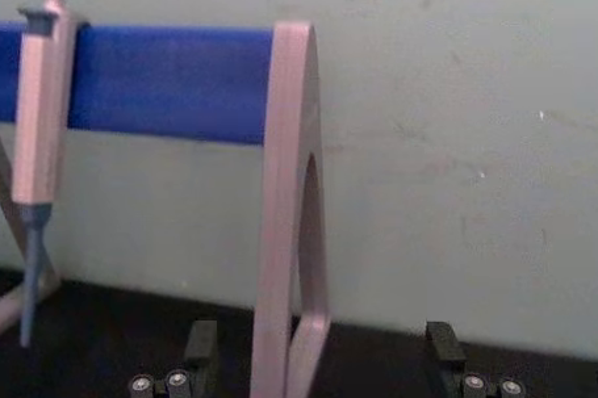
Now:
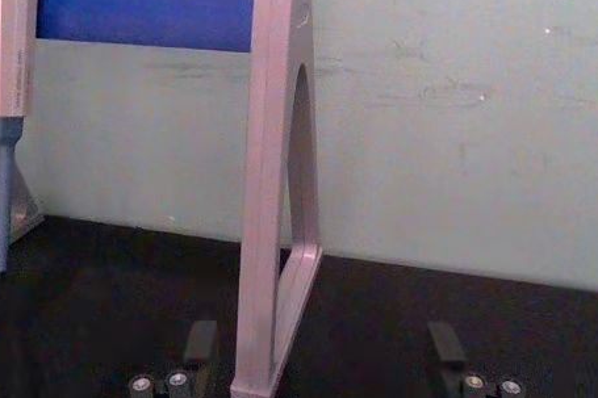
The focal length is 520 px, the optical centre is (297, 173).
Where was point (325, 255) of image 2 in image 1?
[333, 323]
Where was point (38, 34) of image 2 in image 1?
[69, 125]
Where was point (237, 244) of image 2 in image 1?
[250, 311]
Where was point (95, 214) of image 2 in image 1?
[111, 280]
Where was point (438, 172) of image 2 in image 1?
[442, 245]
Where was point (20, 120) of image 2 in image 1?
[49, 205]
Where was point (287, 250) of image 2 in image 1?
[297, 317]
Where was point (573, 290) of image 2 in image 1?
[579, 362]
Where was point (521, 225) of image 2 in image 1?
[524, 296]
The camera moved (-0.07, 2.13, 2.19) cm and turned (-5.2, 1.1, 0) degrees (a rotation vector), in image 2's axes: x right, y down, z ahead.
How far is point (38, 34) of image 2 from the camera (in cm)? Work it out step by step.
Same point in image 1: (69, 125)
Lens distortion: small
Without the rotation = (69, 125) rotated by (5.2, -1.1, 0) degrees = (54, 76)
Shift in y = 76 - 34 = 42 px
Pixels from centre = 76 - 173 = -97 px
Depth = (focal length * move down - pixels from centre * move ahead) / shift = (520 * 2.13 - (-97) * 2.19) / 42 = (1107.6 - (-212.43)) / 42 = 1320.03 / 42 = 31.4 cm
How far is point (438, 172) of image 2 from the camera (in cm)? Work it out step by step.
Same point in image 1: (442, 245)
Lens distortion: small
Without the rotation = (442, 245) rotated by (5.2, -1.1, 0) degrees = (430, 197)
Shift in y = 197 - 172 = 25 px
Pixels from centre = 197 - 173 = 24 px
Depth = (focal length * move down - pixels from centre * move ahead) / shift = (520 * 2.13 - 24 * 2.19) / 25 = (1107.6 - 52.56) / 25 = 1055.04 / 25 = 42.2 cm
